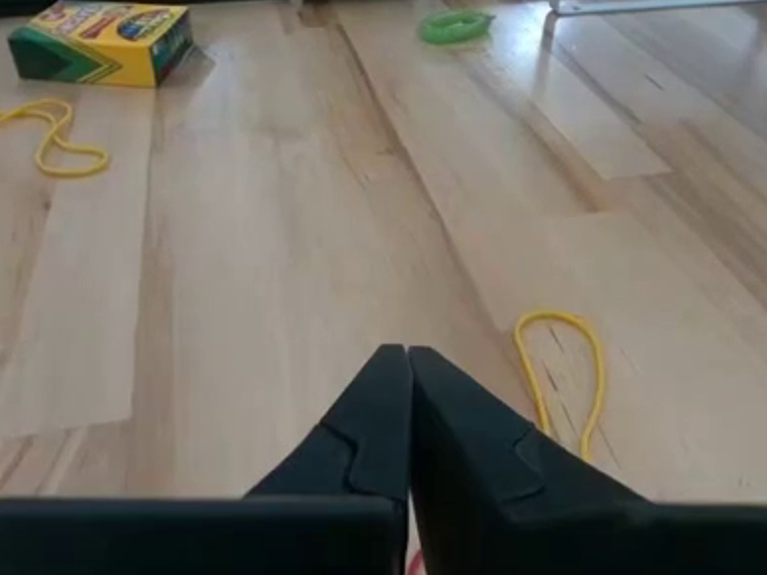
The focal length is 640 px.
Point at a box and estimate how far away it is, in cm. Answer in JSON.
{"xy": [89, 42], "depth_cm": 40.0}
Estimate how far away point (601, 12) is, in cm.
52.0
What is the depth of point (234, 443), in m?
0.21
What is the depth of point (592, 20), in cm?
50.4
